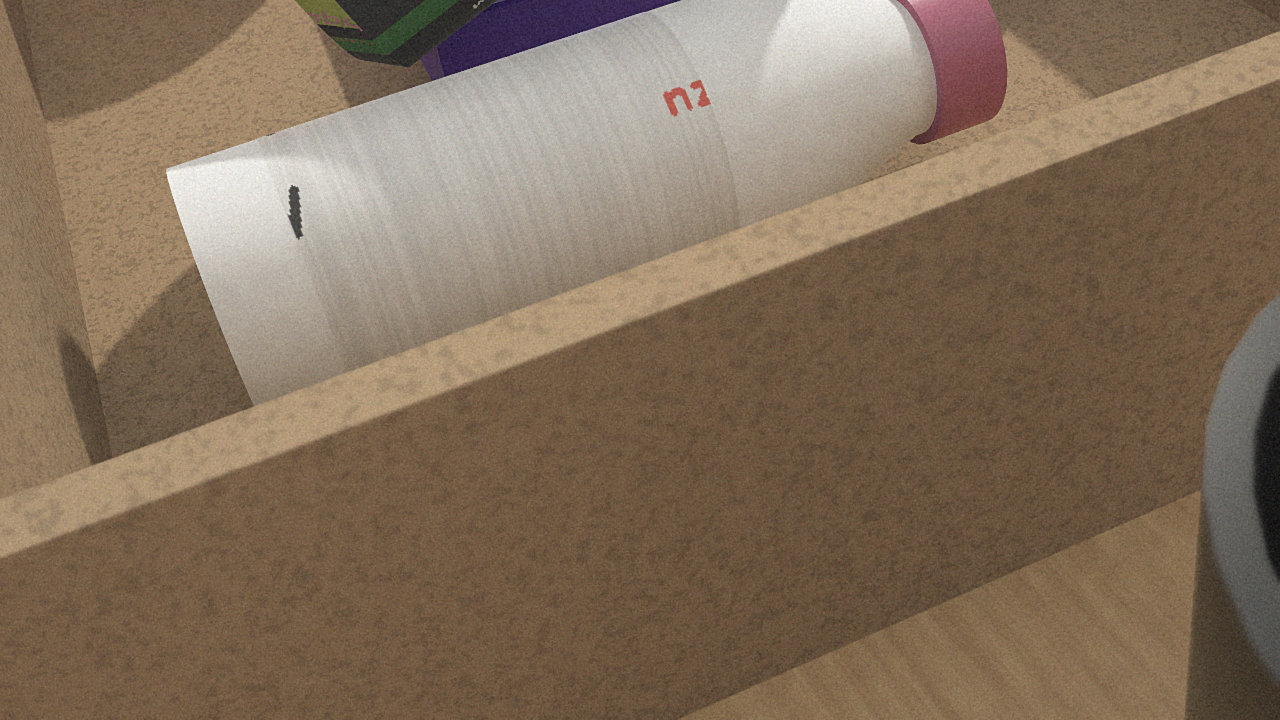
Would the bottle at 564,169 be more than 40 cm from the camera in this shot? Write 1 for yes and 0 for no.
0
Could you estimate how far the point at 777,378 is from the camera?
Somewhere near 16 cm.
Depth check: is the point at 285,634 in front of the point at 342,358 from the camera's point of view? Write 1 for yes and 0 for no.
1
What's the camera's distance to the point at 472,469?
That's 15 cm.
